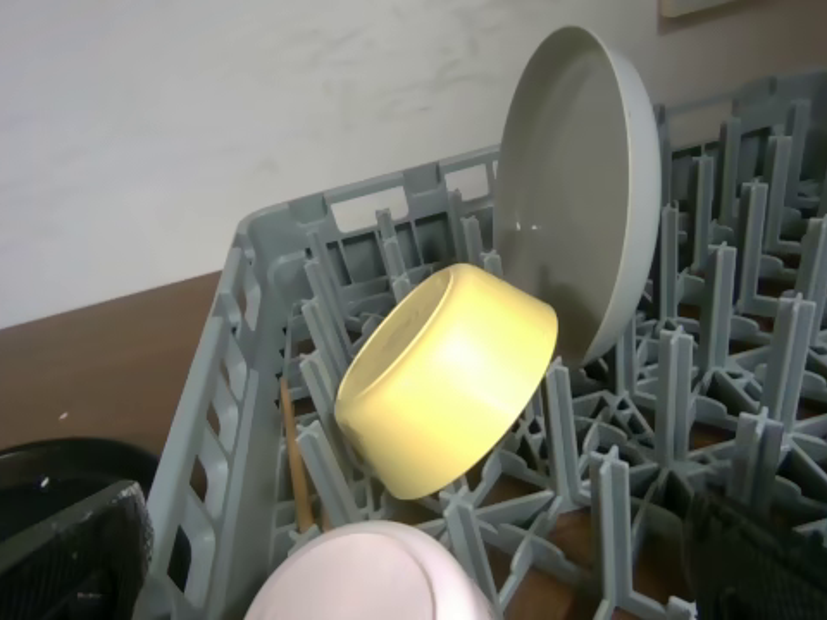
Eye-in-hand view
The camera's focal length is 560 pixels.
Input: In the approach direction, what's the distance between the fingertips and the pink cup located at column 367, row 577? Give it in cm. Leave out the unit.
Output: 2.1
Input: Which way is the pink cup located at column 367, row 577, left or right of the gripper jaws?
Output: left
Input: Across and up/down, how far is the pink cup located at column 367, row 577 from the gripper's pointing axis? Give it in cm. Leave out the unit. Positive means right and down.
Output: [-1.1, 4.1]
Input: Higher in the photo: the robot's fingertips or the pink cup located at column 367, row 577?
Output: the robot's fingertips
